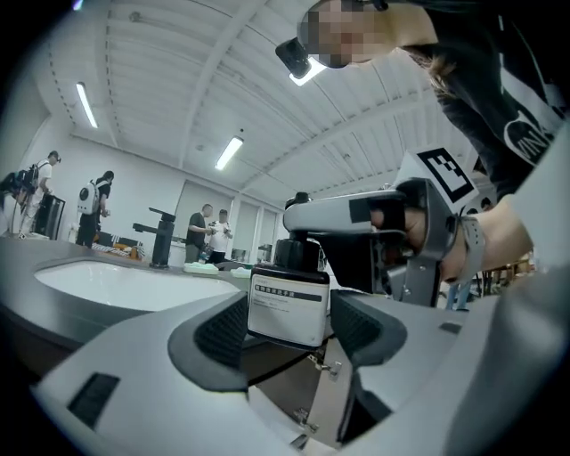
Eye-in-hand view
Prompt: From this vantage point, how far off is the small dark bottle at 288,306? Reply in plain English.
Response: Seen from the camera, the small dark bottle at 288,306 lies at a depth of 0.09 m.

Prompt: what's the real distance the small dark bottle at 288,306 to the point at 237,337
Reply in plain English.
Response: The segment joining the small dark bottle at 288,306 and the point at 237,337 has a length of 0.05 m.

Prompt: What's nearer the camera in this picture, the point at 386,151 or the point at 260,204? Reply in plain English.
Response: Of the two, the point at 386,151 and the point at 260,204, the one nearest the camera is the point at 386,151.

Prompt: How much distance separates the camera from the point at 268,189? Reply in plain English.
Response: Along the camera's viewing axis, the point at 268,189 is 3.91 m out.

Prompt: Estimate depth: the point at 178,207. Reply in plain English.
Response: The camera is separated from the point at 178,207 by 3.00 m.

Prompt: Based on this photo, what's the distance between the point at 268,189 and the point at 386,151? Reply in plain English.
Response: The straight-line distance between the point at 268,189 and the point at 386,151 is 3.16 m.

